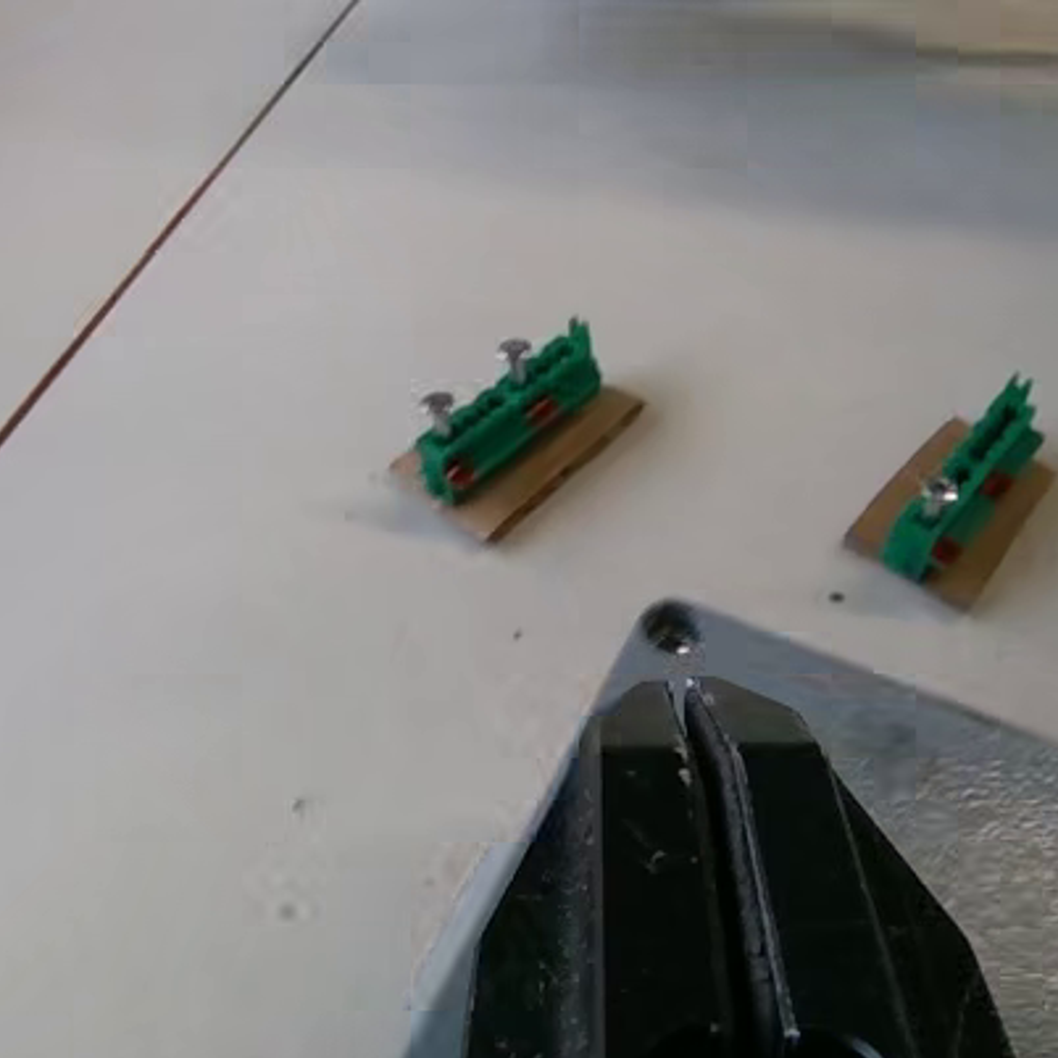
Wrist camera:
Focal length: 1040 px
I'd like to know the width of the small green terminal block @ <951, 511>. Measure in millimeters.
13 mm
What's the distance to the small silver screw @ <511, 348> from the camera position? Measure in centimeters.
20.7 cm
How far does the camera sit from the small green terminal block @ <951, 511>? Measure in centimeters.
19.5 cm
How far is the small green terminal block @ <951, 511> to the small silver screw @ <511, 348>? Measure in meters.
0.091 m
